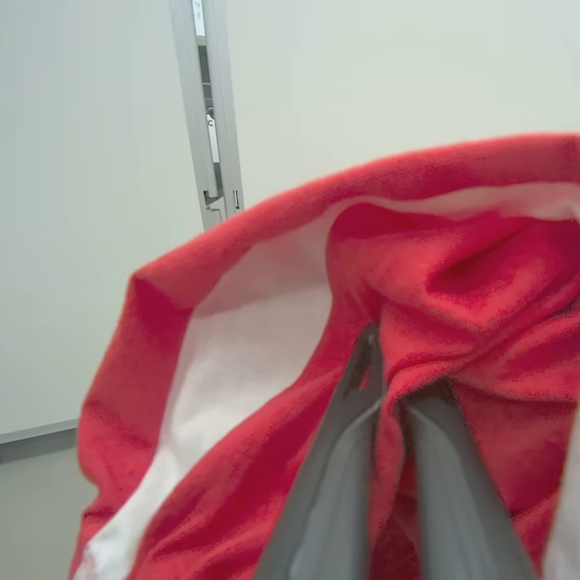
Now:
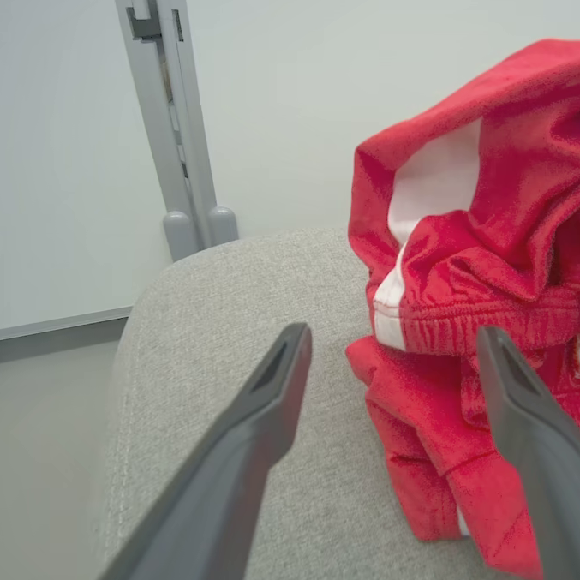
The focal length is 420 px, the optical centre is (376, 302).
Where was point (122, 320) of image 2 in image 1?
hidden
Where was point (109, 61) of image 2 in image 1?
[190, 222]
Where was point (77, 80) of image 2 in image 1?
[168, 236]
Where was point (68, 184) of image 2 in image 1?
hidden
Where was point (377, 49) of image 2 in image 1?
hidden
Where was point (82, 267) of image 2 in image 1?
hidden
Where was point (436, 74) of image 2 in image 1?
hidden
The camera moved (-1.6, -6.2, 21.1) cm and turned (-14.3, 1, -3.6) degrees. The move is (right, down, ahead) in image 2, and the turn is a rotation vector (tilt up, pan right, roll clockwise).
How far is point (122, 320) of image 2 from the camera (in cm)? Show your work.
Same point in image 1: hidden, so can't triangulate
Depth by eye ≈ 78.1 cm
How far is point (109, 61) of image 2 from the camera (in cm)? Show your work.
Same point in image 1: (190, 222)
Lens distortion: too large to triangulate
Depth by eye ≈ 50.9 cm
